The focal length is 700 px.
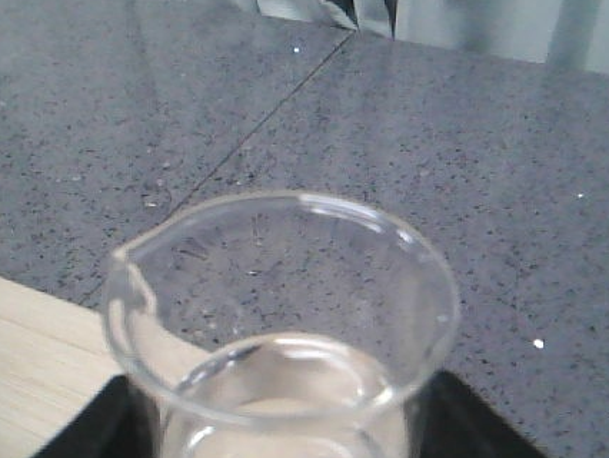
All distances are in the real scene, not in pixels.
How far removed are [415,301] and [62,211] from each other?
0.827 ft

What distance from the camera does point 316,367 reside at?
0.108 metres

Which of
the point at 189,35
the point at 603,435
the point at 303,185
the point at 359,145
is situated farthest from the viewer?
the point at 189,35

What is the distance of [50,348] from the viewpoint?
240 mm

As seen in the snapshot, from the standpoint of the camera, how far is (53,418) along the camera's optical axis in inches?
8.57

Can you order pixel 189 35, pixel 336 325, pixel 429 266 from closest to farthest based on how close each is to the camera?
pixel 336 325, pixel 429 266, pixel 189 35

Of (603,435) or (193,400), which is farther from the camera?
(603,435)

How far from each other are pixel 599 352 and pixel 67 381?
0.193 metres

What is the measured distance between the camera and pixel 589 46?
482mm

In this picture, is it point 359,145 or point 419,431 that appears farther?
point 359,145

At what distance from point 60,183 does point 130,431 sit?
0.913ft

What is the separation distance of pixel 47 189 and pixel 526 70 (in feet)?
1.019

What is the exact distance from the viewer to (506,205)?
1.131 feet

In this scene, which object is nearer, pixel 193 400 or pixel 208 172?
pixel 193 400

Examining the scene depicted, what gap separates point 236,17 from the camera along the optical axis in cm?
53.6

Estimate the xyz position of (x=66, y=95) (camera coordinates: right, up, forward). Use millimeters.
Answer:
(-148, 83, 433)

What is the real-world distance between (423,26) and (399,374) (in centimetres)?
42.0

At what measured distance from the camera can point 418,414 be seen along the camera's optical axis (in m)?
0.112

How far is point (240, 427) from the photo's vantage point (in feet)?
0.290

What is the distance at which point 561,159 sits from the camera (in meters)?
0.379

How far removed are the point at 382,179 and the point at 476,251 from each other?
6.9cm

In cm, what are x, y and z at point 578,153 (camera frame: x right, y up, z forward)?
(14.8, 4.0, 38.3)

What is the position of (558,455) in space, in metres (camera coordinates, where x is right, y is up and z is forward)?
(0.083, -0.074, 0.231)
